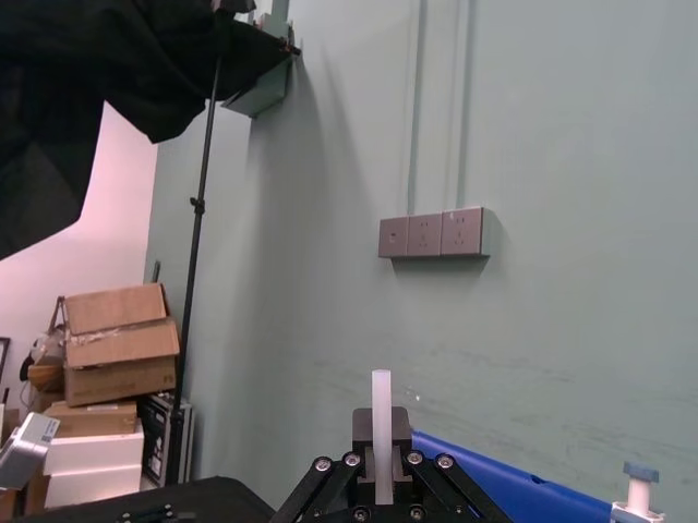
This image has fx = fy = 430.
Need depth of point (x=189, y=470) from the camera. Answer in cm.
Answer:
About 167.9 centimetres
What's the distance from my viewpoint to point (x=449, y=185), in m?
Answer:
About 0.871 metres
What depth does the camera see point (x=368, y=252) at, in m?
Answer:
About 1.040 metres
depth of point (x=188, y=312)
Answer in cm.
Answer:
About 118.0 centimetres
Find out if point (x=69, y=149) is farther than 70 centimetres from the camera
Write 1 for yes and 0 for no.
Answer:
1
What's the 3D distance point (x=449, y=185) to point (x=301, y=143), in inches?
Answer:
About 23.9 inches
